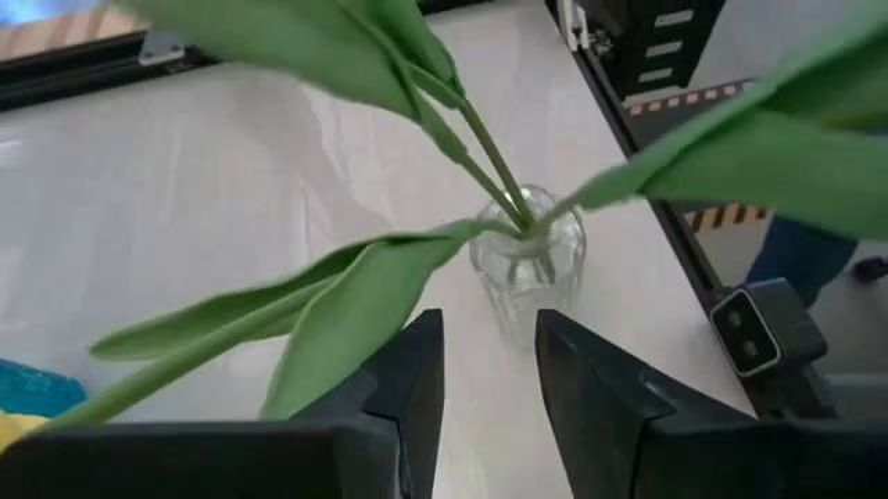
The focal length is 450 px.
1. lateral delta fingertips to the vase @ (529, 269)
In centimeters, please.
2.5 cm right to line up with the vase @ (529, 269).
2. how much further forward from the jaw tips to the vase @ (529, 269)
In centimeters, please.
The vase @ (529, 269) is 8.5 cm ahead.
